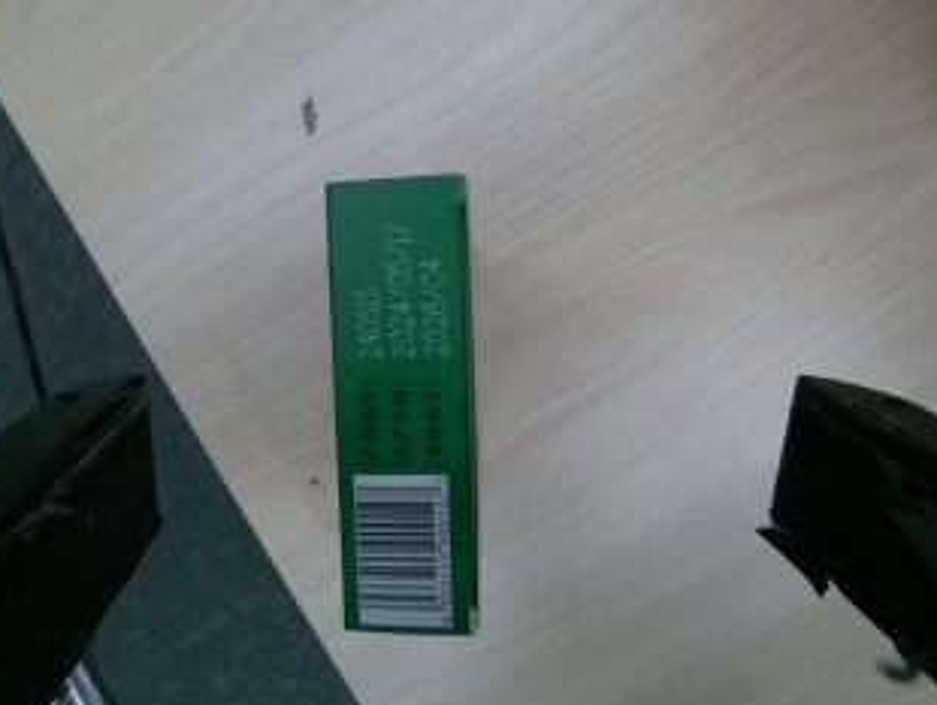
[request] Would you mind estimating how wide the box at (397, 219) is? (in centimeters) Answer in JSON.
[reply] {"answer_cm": 2.7}
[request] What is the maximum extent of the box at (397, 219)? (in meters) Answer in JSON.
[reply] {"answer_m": 0.089}
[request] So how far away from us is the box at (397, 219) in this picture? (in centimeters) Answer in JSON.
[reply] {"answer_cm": 12.4}
